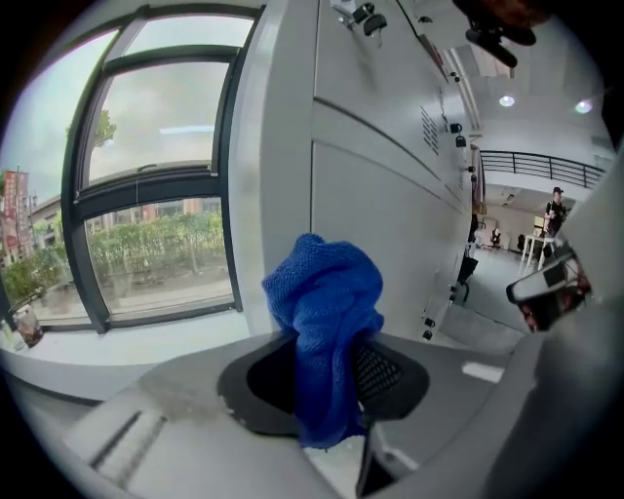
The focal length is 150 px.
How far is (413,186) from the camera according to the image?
13.8cm

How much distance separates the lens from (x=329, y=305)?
0.252 feet

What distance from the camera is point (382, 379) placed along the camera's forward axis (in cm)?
5.8

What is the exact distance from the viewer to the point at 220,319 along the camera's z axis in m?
0.66

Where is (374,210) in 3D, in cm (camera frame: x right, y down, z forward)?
(4.8, -3.4, 11.1)

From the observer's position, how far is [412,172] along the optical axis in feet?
0.42

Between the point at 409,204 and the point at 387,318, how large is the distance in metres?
0.15

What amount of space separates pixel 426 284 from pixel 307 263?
0.29 metres

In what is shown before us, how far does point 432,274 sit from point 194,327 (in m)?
0.98

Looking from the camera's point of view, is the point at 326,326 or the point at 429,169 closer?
the point at 326,326

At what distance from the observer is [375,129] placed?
0.284 ft

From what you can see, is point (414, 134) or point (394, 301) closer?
point (414, 134)

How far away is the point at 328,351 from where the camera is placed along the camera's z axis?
0.255ft

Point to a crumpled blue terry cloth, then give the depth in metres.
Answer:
(326,296), 0.078 metres

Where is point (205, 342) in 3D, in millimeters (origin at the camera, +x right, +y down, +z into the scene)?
(-513, 421, 526)

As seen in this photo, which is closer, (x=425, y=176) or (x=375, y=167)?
(x=375, y=167)

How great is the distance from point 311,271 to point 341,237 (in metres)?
0.04

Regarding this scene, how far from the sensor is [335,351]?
78 mm
